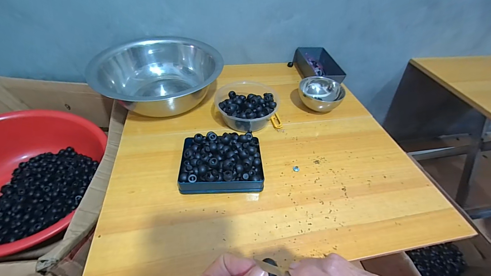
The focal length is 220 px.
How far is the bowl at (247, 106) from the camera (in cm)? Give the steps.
Edges: (214, 103), (279, 103)
Actual span ≈ 15.1 cm
Apparent span = 279 - 214 = 65 px
Distance from the camera = focal length × actual span / apparent span = 220 × 15.1 / 65 = 51.1 cm
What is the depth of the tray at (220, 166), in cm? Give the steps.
Edges: (179, 170), (263, 170)
Actual span ≈ 15.6 cm
Apparent span = 263 - 179 = 84 px
Distance from the camera = focal length × actual span / apparent span = 220 × 15.6 / 84 = 40.9 cm
